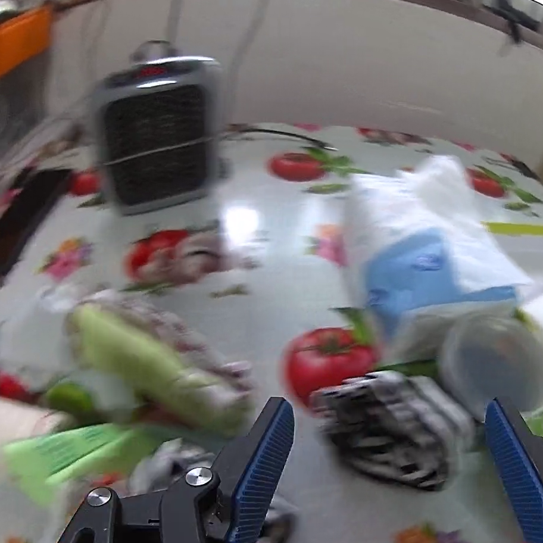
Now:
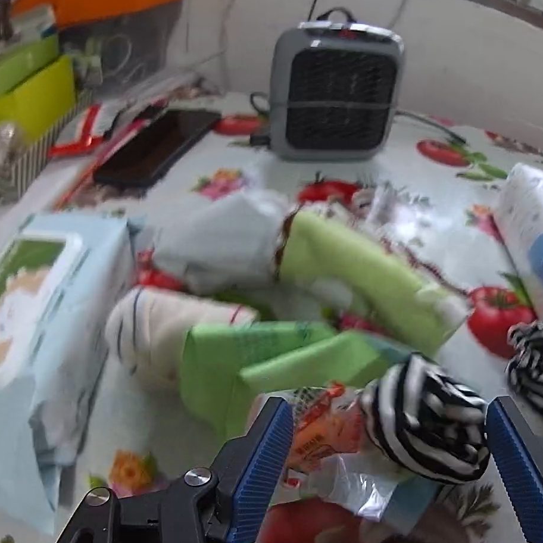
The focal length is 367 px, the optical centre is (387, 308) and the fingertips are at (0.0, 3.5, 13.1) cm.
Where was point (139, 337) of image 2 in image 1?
out of view
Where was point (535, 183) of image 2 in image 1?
[365, 197]
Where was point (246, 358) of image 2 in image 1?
[52, 465]
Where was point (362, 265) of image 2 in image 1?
[131, 358]
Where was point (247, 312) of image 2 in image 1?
[51, 418]
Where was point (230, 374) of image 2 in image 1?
[45, 479]
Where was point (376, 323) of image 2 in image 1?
[162, 411]
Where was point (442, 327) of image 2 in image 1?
[205, 413]
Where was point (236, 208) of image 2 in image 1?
[38, 310]
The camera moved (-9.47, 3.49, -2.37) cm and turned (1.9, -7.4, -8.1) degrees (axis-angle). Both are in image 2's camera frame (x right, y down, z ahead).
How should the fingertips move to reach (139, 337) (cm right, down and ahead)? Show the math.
Same point in image 1: out of view, so can't triangulate
Depth by eye ≈ 13.8 cm
Right of the camera ≈ -11.2 cm
Down from the camera ≈ 1.3 cm
Offset = (right, down, depth) − fingertips = (-11.2, 1.3, 13.8) − (0.0, 3.5, 13.1) = (-11.2, -2.2, 0.7) cm
Between the fingers? no
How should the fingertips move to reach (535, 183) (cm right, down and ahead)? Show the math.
Same point in image 1: (365, 197)
Lens distortion: too large to triangulate
Depth by eye ≈ 27.7 cm
Right of the camera ≈ 12.4 cm
Down from the camera ≈ -10.4 cm
Offset = (right, down, depth) − fingertips = (12.4, -10.4, 27.7) − (0.0, 3.5, 13.1) = (12.4, -13.9, 14.6) cm
Between the fingers? no
